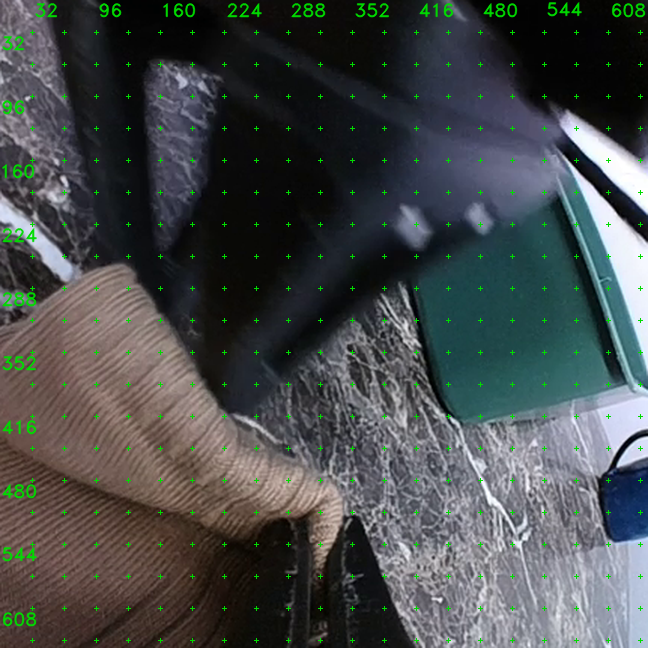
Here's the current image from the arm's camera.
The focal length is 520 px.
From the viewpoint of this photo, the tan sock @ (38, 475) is 7cm away.
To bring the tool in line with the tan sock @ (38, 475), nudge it left.
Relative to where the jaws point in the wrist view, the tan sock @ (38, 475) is 3cm up.
